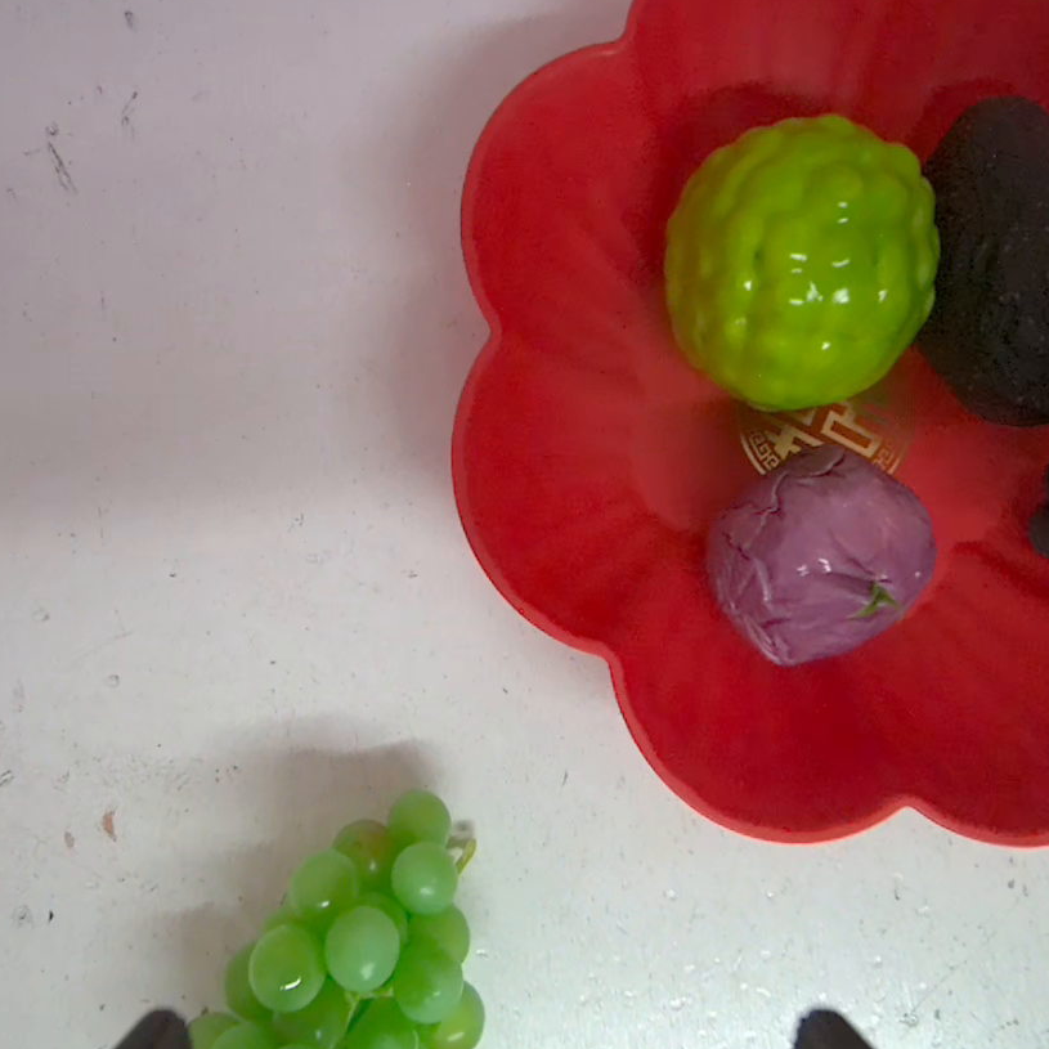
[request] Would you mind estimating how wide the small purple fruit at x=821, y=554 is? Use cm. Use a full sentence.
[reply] The true width of the small purple fruit at x=821, y=554 is 5.8 cm.
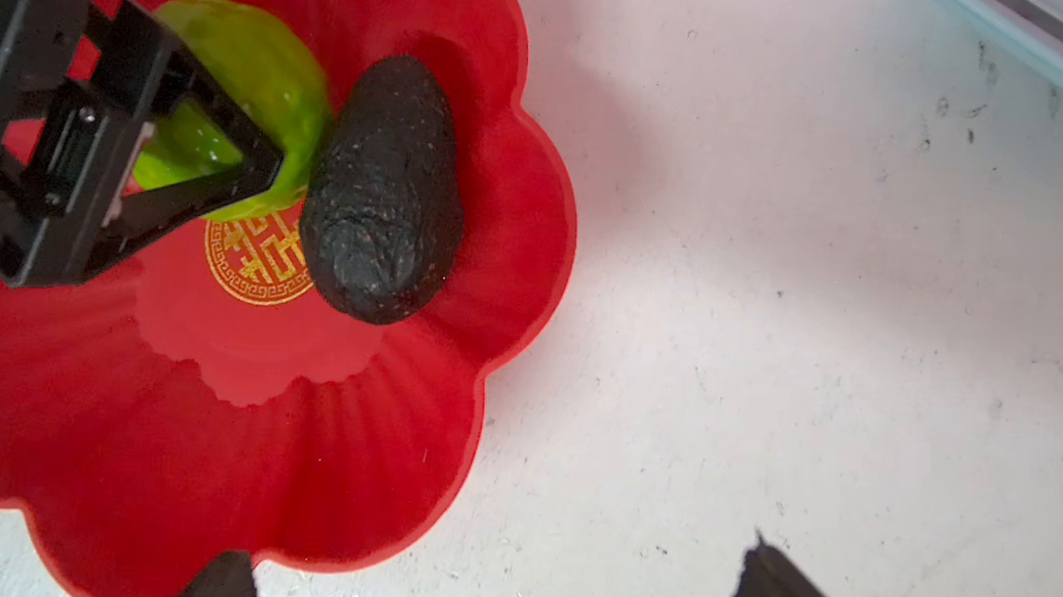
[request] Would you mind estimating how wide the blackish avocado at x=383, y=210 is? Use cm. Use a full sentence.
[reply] The true width of the blackish avocado at x=383, y=210 is 5.4 cm.
